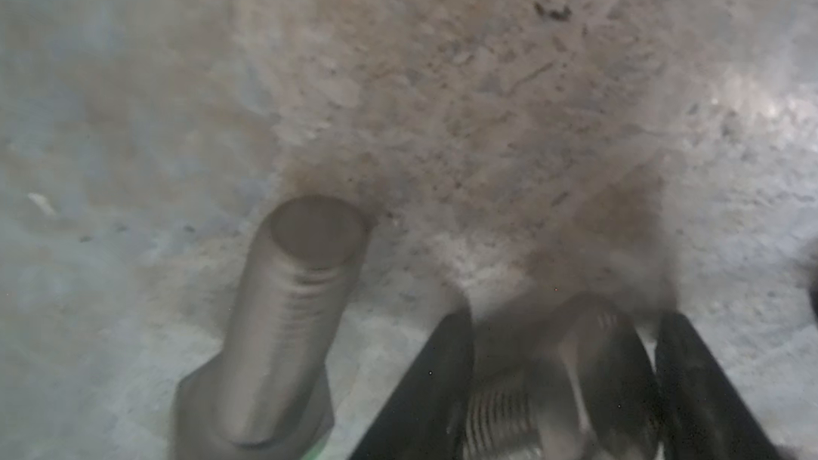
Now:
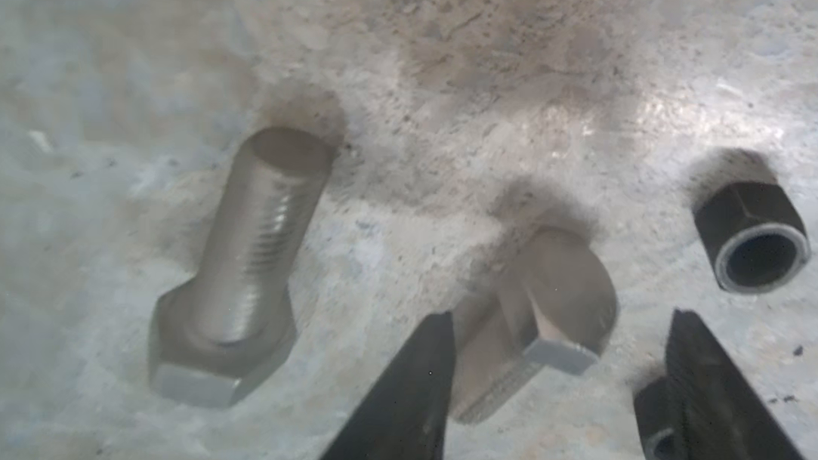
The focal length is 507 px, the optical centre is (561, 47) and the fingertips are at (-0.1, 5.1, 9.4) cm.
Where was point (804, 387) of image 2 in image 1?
out of view
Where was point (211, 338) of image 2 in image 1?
[235, 439]
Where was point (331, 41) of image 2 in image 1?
[364, 96]
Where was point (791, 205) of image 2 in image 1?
out of view
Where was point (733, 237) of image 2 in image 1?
out of view
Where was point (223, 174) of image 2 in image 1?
[246, 242]
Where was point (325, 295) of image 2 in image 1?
[367, 366]
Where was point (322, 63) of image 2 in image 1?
[355, 122]
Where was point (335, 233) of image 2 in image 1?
[377, 304]
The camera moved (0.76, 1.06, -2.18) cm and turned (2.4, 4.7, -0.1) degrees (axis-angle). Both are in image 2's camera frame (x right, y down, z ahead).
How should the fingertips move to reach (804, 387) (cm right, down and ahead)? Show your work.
Same point in image 1: out of view, so can't triangulate
Estimated depth ≈ 14.9 cm
Right of the camera ≈ 7.2 cm
Down from the camera ≈ 9.3 cm
Offset = (right, down, depth) − fingertips = (7.2, 9.3, 14.9) − (-0.1, 5.1, 9.4) = (7.3, 4.2, 5.5) cm
Would closing now pinch that exact spot? no
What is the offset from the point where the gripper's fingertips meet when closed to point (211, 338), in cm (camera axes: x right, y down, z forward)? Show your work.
Same point in image 1: (235, 439)
Lens distortion: small
Without the rotation = (235, 439) rotated by (-2.4, -4.7, 0.1) degrees = (159, 499)
Parallax in y = 499 − 338 = 161 px
Pixels from centre = 499 − 47 = 452 px
Depth = (focal length × move down − pixels from centre × move ahead) / parallax = (507 × 1.06 − 452 × (-2.18)) / 161 = (537.42 − (-985.36)) / 161 = 1522.78 / 161 = 9.5 cm
Right of the camera ≈ -6.5 cm
Down from the camera ≈ 5.0 cm
Offset = (right, down, depth) − fingertips = (-6.5, 5.0, 9.5) − (-0.1, 5.1, 9.4) = (-6.4, -0.1, 0.1) cm
Would closing now pinch that exact spot? no
